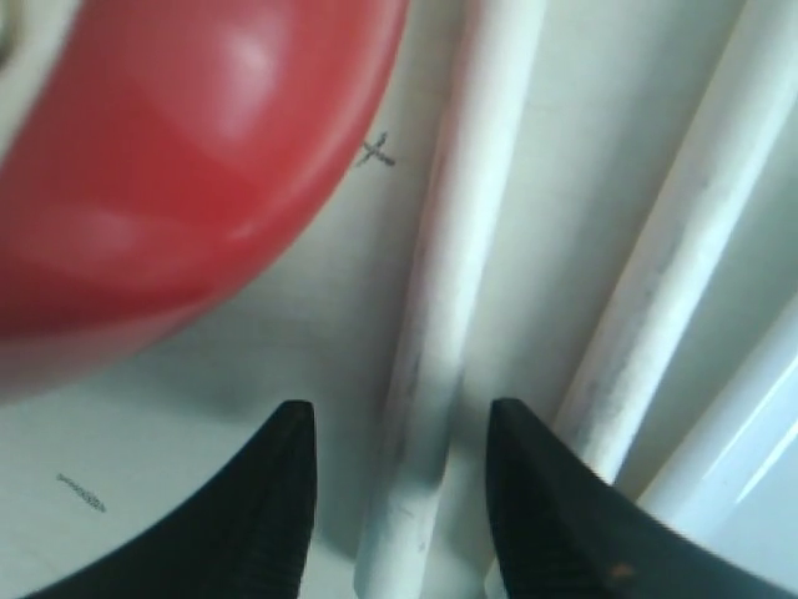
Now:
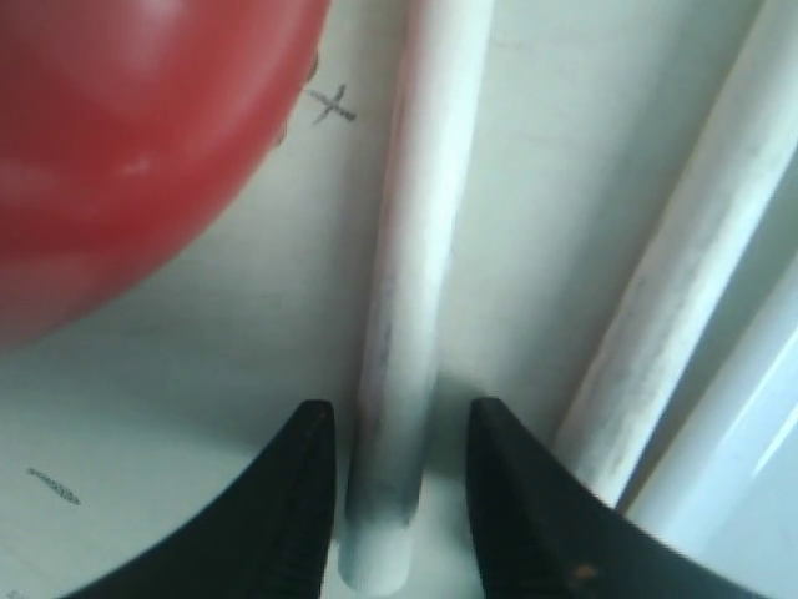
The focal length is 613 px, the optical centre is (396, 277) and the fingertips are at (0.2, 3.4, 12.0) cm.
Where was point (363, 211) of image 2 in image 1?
[395, 247]
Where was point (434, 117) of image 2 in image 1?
[470, 168]
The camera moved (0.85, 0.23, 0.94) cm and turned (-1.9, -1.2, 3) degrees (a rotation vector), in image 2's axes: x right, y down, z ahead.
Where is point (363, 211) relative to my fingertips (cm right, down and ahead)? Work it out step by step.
Same point in image 1: (395, 247)
Lens distortion: small
With the camera's turn undone = (395, 247) rotated by (1.9, 1.2, -3) degrees = (406, 226)
Parallax in x = 406 - 363 = 43 px
Pixels from centre = 406 - 396 = 10 px
Depth = (focal length * move right - pixels from centre * move ahead) / parallax = (613 * 0.85 - 10 * 0.94) / 43 = (521.05 - 9.4) / 43 = 511.65 / 43 = 11.9 cm
Right of the camera = (x - centre x) * depth / focal length = (363 - 396) * 11.9 / 613 = -0.6 cm
Down from the camera = (y - centre y) * depth / focal length = (211 - 277) * 11.9 / 613 = -1.3 cm
From the fingertips = (right, down, depth) - fingertips = (-0.6, -1.3, 11.9) - (0.2, 3.4, 12.0) = (-0.8, -4.7, -0.1) cm
Between the fingers? no
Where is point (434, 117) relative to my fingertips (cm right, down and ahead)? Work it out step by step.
Same point in image 1: (470, 168)
Lens distortion: small
With the camera's turn undone = (470, 168) rotated by (1.9, 1.2, -3) degrees = (477, 142)
Parallax in x = 477 - 434 = 43 px
Pixels from centre = 477 - 396 = 81 px
Depth = (focal length * move right - pixels from centre * move ahead) / parallax = (613 * 0.85 - 81 * 0.94) / 43 = (521.05 - 76.14) / 43 = 444.91 / 43 = 10.3 cm
Right of the camera = (x - centre x) * depth / focal length = (434 - 396) * 10.3 / 613 = 0.6 cm
Down from the camera = (y - centre y) * depth / focal length = (117 - 277) * 10.3 / 613 = -2.7 cm
From the fingertips = (right, down, depth) - fingertips = (0.6, -2.7, 10.3) - (0.2, 3.4, 12.0) = (0.4, -6.1, -1.7) cm
Between the fingers? no
